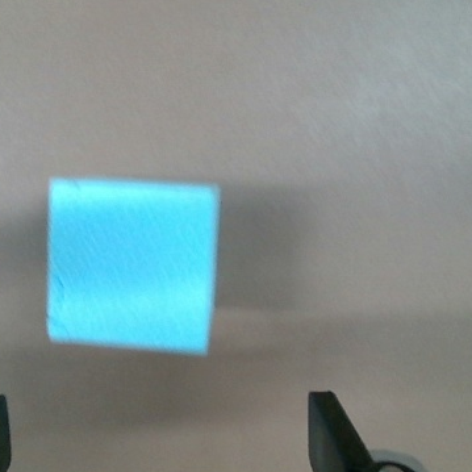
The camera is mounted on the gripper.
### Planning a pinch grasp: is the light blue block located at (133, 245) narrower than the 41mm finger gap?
No

